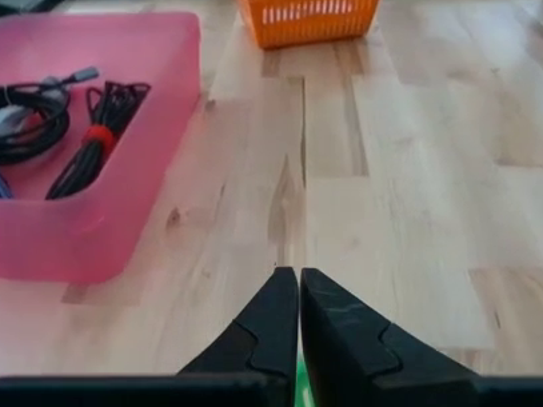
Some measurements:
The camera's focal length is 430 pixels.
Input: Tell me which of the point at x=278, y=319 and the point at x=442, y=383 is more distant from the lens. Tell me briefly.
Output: My answer is the point at x=278, y=319.
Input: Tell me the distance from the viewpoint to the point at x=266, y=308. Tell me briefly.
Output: Approximately 0.080 m.
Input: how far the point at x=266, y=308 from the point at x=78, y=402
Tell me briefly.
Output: It's about 0.049 m.
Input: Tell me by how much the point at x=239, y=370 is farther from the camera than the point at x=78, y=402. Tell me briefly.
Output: Depth difference is 0.024 m.
